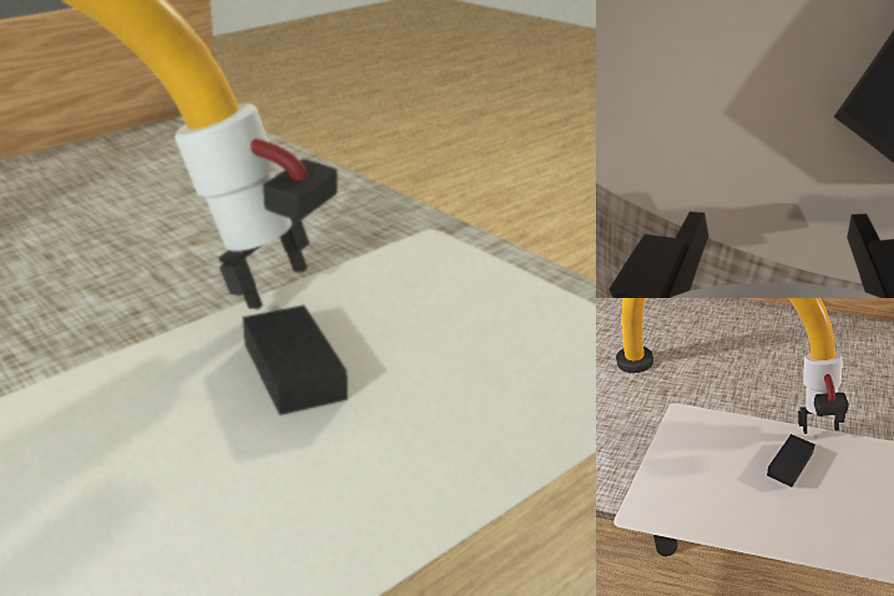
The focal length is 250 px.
- Euclidean point <801, 215>–point <704, 283> (centimetres): 7.3
- point <840, 5> range from camera (centimetres): 10.4
- camera range to point <783, 276> (centimetres): 11.9
- depth to point <817, 12> (centimetres): 10.7
